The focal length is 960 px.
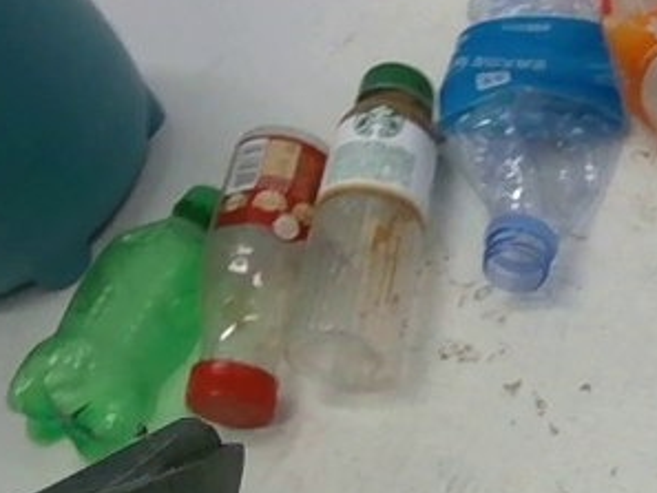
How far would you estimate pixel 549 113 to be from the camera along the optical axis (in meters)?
0.449

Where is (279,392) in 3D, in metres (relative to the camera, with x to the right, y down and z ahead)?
(-0.021, 0.070, 0.465)

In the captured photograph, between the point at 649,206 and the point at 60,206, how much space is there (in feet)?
1.051

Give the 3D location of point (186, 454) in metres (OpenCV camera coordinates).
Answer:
(-0.018, 0.028, 0.133)

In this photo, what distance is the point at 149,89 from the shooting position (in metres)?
0.651

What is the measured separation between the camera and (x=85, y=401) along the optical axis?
1.459ft

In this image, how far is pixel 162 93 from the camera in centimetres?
67.1

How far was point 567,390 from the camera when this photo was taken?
39.0 cm

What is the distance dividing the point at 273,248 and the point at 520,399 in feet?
0.458

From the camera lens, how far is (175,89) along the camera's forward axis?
668 mm

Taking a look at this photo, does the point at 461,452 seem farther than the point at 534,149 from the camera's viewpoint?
No

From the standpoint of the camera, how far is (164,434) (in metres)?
0.135

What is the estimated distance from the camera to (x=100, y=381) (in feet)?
1.469

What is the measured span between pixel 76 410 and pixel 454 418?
166 mm

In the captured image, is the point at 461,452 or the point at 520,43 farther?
the point at 520,43

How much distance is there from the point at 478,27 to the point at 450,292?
138 mm

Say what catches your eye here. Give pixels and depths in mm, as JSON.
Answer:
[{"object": "green bottle", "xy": [113, 337], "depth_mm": 460}]

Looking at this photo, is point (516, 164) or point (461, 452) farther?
point (516, 164)
